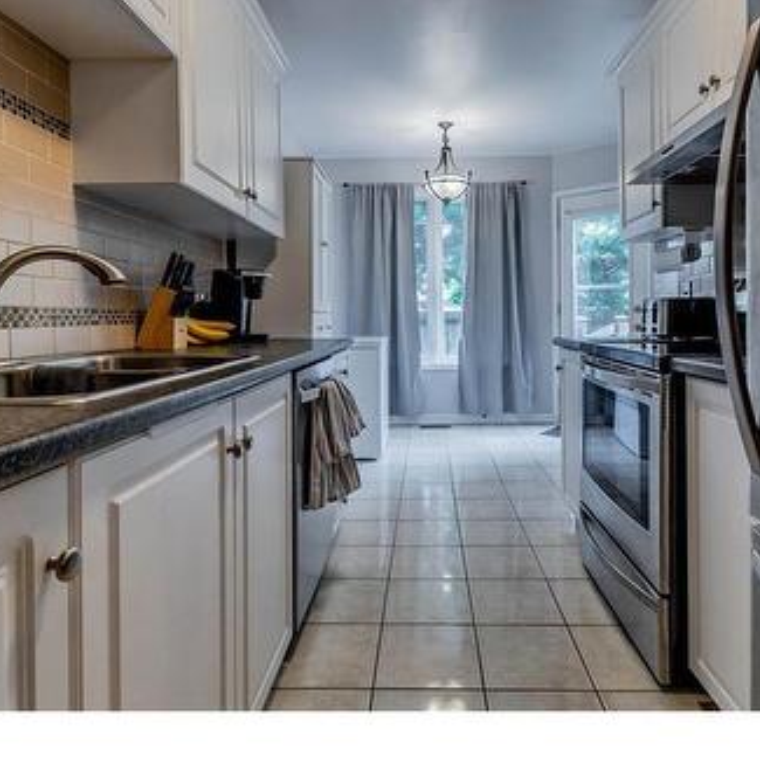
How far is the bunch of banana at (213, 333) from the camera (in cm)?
256.4
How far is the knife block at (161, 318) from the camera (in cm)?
218.2
